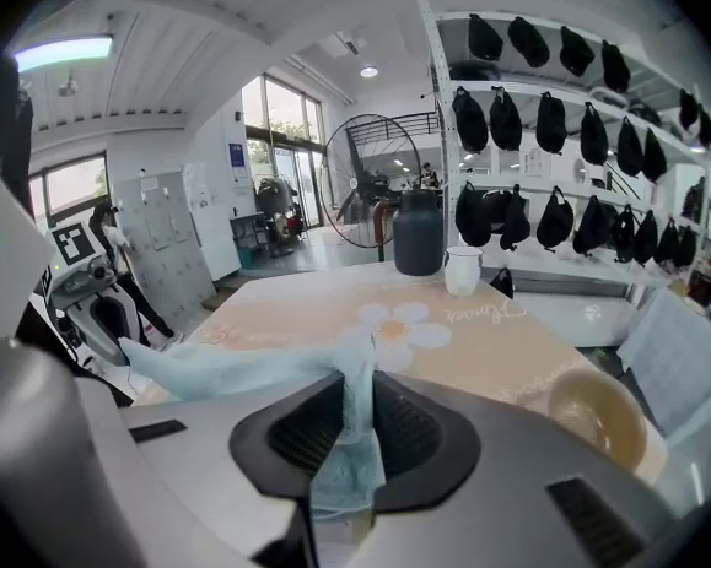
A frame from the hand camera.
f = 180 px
is pixel (x=279, y=193) closer than 200 centimetres to the camera
Return a boolean.
False
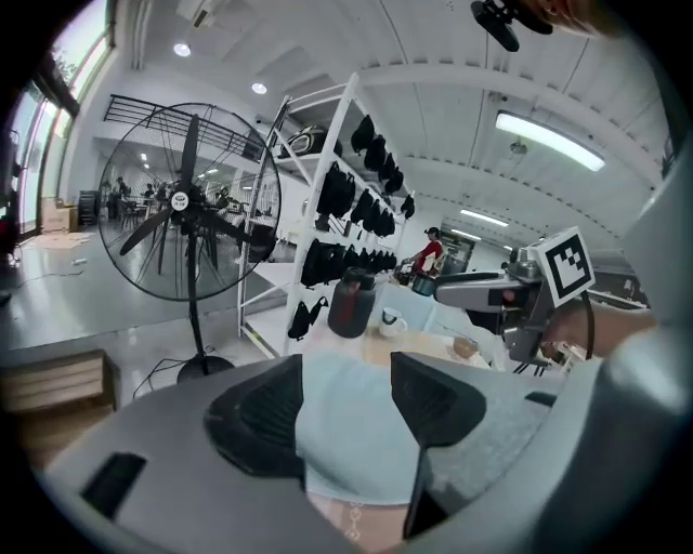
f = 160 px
is pixel (x=494, y=293) closer than 6 centimetres to the camera
Return a boolean.
False
